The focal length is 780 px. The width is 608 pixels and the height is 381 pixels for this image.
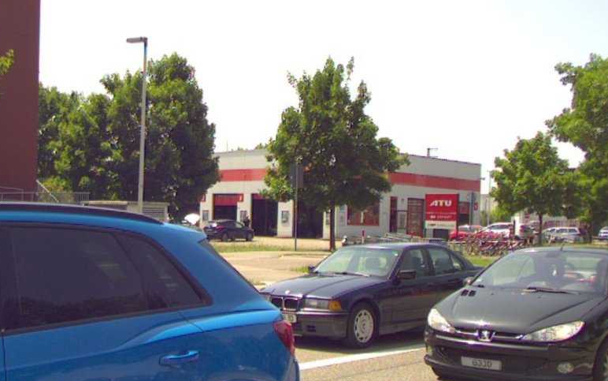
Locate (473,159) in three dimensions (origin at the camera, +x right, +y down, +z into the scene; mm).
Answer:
(15060, -2641, 77762)

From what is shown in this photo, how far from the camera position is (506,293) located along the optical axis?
8185mm

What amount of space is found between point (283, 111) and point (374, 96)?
13.1 ft

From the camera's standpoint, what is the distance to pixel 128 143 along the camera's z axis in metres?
36.7

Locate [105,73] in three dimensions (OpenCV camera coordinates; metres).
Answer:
(-9.99, -5.73, 38.66)

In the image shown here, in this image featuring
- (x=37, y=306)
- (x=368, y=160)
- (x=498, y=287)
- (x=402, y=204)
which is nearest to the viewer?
(x=37, y=306)

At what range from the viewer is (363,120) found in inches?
1450

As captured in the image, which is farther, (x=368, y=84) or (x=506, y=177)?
(x=506, y=177)

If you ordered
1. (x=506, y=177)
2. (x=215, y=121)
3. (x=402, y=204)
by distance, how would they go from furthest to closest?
(x=402, y=204) → (x=506, y=177) → (x=215, y=121)

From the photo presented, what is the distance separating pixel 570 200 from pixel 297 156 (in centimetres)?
2471

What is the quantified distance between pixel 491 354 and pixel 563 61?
3077cm

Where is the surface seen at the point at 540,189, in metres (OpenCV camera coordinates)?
(14.45, 0.03, 54.12)

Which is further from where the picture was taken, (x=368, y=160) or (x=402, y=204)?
(x=402, y=204)

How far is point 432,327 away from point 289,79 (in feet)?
93.9

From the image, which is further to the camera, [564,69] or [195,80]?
[195,80]

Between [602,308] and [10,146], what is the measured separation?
78.0ft

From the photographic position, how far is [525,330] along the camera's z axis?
7.65 metres

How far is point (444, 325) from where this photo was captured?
7989 mm

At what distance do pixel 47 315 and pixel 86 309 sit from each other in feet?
0.66

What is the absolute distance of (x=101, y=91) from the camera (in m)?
37.5

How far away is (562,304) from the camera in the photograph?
793cm

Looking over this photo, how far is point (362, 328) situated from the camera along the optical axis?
10575 mm

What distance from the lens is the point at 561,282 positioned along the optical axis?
9.82m
